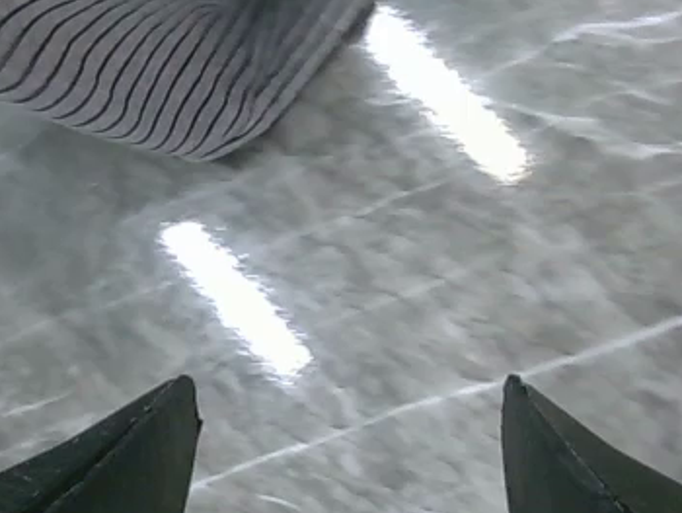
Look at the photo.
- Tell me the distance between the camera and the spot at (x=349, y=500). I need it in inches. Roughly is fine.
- Somewhere near 11in.
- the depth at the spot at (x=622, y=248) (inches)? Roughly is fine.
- Looks like 10in.
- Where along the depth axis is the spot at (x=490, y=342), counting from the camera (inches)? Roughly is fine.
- I'd say 11in.
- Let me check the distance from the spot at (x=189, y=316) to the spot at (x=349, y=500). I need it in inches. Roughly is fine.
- Best guess: 4in.
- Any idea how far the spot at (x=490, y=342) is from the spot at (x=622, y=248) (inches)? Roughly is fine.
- Around 2in.
